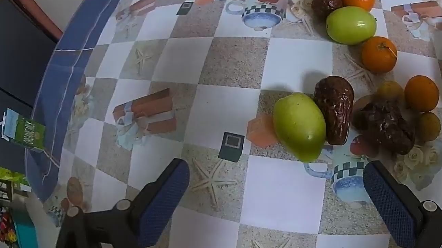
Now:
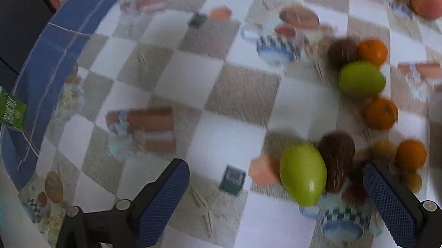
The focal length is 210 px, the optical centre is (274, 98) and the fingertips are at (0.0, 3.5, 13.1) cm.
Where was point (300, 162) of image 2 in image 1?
[293, 112]
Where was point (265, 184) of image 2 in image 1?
[265, 145]
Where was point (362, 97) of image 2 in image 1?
[356, 43]
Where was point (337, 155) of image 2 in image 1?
[333, 101]
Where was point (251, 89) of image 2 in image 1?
[241, 56]
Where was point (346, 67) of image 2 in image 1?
[331, 15]
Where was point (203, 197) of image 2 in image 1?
[205, 168]
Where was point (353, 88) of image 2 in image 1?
[342, 33]
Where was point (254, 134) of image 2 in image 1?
[248, 97]
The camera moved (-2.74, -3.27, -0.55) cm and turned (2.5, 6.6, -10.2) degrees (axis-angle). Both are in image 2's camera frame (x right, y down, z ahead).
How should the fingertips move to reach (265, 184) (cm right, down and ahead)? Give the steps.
Same point in image 1: (265, 145)
Lens distortion: small
With the camera's turn undone = (265, 145) rotated by (-2.5, -6.6, 10.2) degrees = (231, 151)
Parallax in x = 231 - 265 = -34 px
Pixels from centre = 231 - 274 = -43 px
Depth = (focal length * move right - pixels from centre * move ahead) / parallax = (210 * (-2.74) - (-43) * (-0.55)) / (-34) = (-575.4 - 23.65) / (-34) = -599.05 / (-34) = 17.6 cm
Right of the camera: about -0.8 cm
Down from the camera: about 7.6 cm
From the fingertips = (right, down, depth) - fingertips = (-0.8, 7.6, 17.6) - (0.0, 3.5, 13.1) = (-0.8, 4.1, 4.5) cm
Between the fingers? no
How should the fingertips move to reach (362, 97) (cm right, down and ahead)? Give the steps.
Same point in image 1: (356, 43)
Lens distortion: too large to triangulate
Depth: about 20.2 cm
Right of the camera: about 9.0 cm
Down from the camera: about -0.1 cm
From the fingertips = (right, down, depth) - fingertips = (9.0, -0.1, 20.2) - (0.0, 3.5, 13.1) = (9.0, -3.6, 7.1) cm
Between the fingers? no
